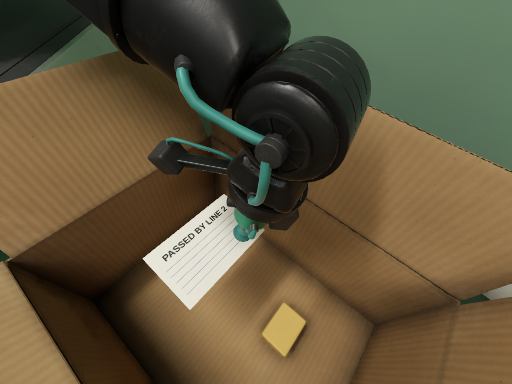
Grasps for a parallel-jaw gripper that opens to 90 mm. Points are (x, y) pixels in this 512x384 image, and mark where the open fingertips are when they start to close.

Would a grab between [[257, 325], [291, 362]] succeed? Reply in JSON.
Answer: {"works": true}

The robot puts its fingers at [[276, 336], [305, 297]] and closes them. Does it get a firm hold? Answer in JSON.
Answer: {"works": false, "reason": "finger_hits_object"}

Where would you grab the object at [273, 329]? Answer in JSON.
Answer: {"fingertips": [[266, 313], [300, 345]]}

